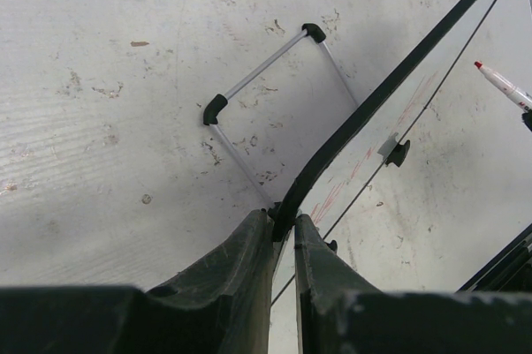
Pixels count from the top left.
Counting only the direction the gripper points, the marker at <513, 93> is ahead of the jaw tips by 143 mm.
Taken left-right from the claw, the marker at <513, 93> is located 163 mm right.
